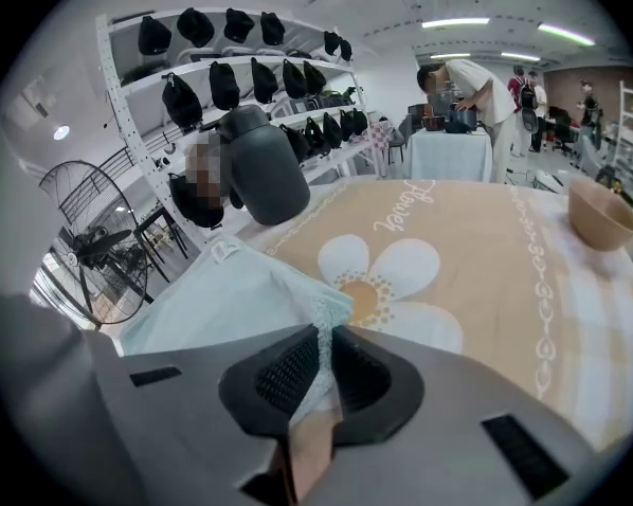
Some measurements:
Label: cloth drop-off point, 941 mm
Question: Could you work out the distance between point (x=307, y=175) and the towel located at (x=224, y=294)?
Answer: 100.1 cm.

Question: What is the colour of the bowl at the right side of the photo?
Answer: Light brown

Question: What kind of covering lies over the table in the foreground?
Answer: A tablecloth with a flower pattern

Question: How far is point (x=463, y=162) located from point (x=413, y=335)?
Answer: 150.0 cm.

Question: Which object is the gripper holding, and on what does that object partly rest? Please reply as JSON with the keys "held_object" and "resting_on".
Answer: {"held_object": "pale blue cloth", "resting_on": "table"}

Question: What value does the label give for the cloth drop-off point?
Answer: 941 mm

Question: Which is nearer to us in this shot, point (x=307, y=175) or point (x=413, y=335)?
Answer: Point (x=413, y=335).

